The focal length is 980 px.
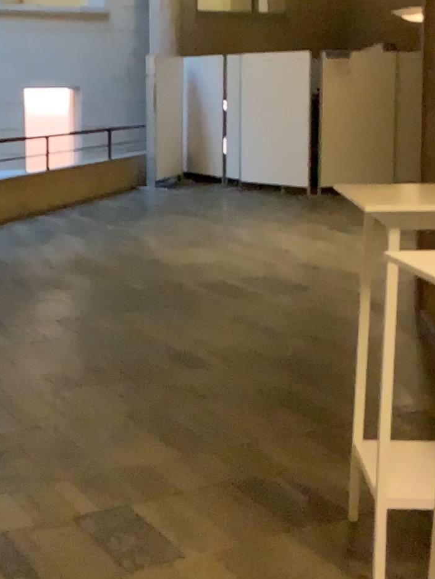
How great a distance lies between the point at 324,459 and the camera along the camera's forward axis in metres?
4.05

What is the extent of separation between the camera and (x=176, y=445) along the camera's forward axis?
4.15m

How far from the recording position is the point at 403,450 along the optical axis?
9.28 feet

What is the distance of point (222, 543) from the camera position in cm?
333
